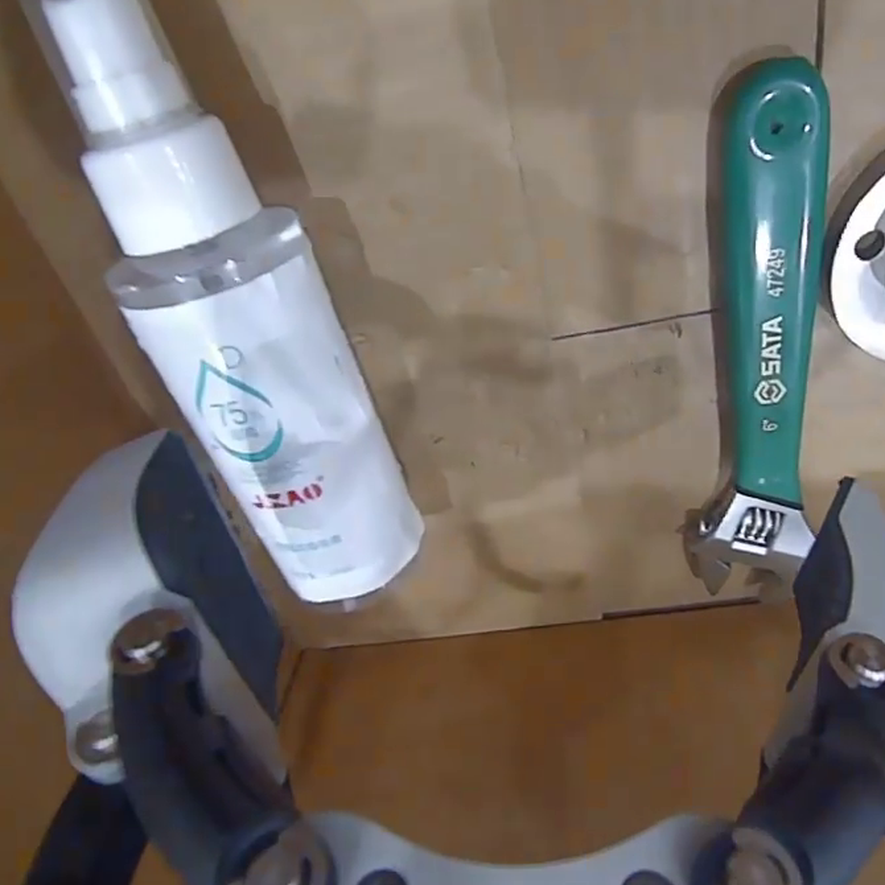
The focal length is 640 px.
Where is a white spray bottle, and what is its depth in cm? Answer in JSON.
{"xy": [218, 287], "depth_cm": 11.5}
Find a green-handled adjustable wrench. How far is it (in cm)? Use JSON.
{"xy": [776, 131], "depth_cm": 12.4}
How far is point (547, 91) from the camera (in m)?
0.128
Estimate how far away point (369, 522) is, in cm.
15.3
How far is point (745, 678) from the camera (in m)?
0.196
